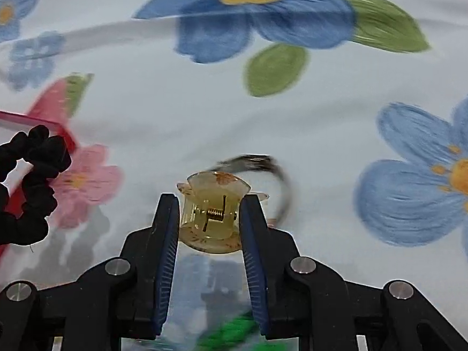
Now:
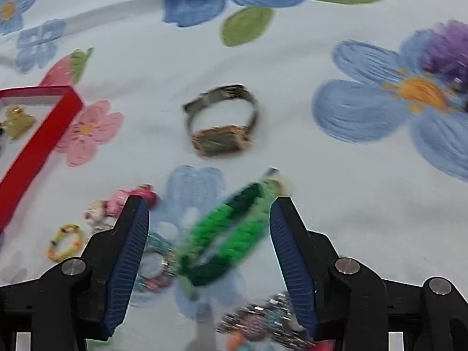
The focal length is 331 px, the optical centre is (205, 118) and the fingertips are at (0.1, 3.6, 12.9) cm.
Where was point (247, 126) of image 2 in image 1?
[277, 214]
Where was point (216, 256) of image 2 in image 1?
out of view
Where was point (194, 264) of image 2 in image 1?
out of view
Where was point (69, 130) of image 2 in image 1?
[60, 177]
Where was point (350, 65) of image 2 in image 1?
[398, 137]
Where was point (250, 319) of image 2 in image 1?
out of view
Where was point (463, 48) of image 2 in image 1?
out of view
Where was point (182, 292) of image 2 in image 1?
out of view
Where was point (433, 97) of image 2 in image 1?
out of view
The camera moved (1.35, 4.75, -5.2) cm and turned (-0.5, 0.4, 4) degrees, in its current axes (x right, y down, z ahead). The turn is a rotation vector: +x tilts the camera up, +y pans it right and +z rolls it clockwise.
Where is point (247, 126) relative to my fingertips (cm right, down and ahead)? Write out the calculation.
Match in image 1: (277, 214)
Lens distortion: small
Corrected for the turn = (277, 214) rotated by (0.5, -0.4, -4) degrees = (281, 206)
Parallax in y = 206 - 126 = 80 px
Pixels from centre = 206 - 118 = 88 px
Depth = (focal length * move down - pixels from centre * move ahead) / parallax = (331 * 4.75 - 88 * (-5.2)) / 80 = (1572.25 - (-457.6)) / 80 = 2029.85 / 80 = 25.4 cm
Right of the camera = (x - centre x) * depth / focal length = (247 - 205) * 25.4 / 331 = 3.2 cm
Down from the camera = (y - centre y) * depth / focal length = (126 - 118) * 25.4 / 331 = 0.6 cm
Offset = (right, down, depth) - fingertips = (3.2, 0.6, 25.4) - (0.1, 3.6, 12.9) = (3.1, -3.0, 12.5) cm
Is that point where the fingertips would close? no
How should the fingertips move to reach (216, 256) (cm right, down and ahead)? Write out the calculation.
Match in image 1: out of view, so can't triangulate
Estimated depth: about 18.5 cm
Right of the camera: about 0.6 cm
Down from the camera: about 8.2 cm
Offset = (right, down, depth) - fingertips = (0.6, 8.2, 18.5) - (0.1, 3.6, 12.9) = (0.5, 4.6, 5.6) cm
Is that point where the fingertips would close? no
